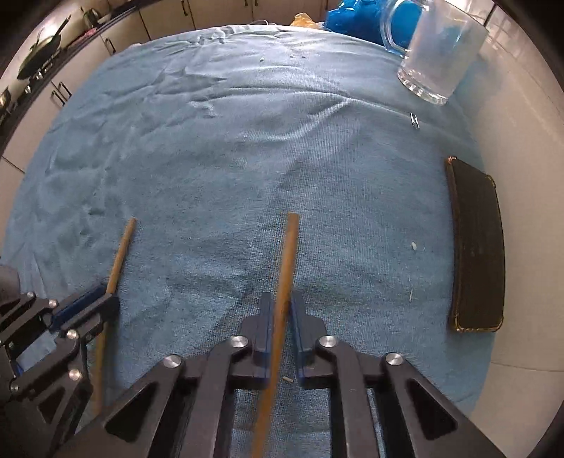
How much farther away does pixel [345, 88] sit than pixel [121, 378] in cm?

6.3 cm.

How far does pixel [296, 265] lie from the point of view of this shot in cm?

13.2 cm.

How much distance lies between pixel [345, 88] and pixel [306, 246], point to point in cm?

17.2 cm.

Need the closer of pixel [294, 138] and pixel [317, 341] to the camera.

Pixel [317, 341].

